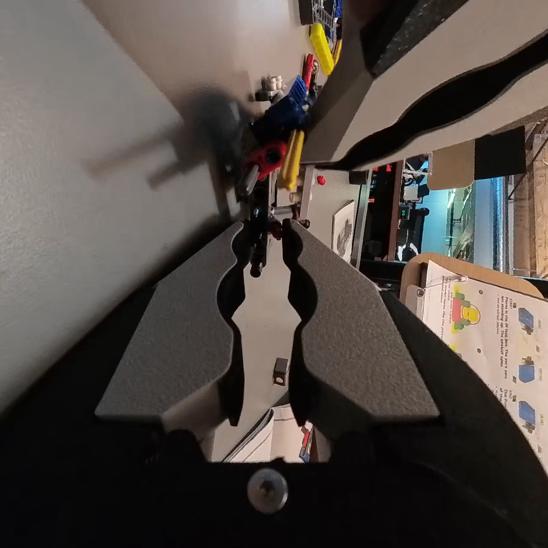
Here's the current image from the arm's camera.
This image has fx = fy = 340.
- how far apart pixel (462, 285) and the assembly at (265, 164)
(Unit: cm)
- Somewhere around 49.3 centimeters.
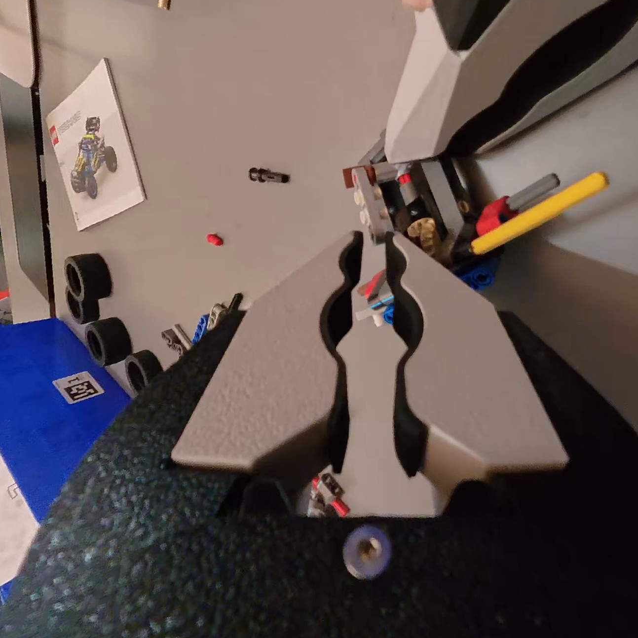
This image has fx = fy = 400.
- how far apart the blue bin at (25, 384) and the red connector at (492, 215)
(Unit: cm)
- Somewhere around 46.0 centimeters.
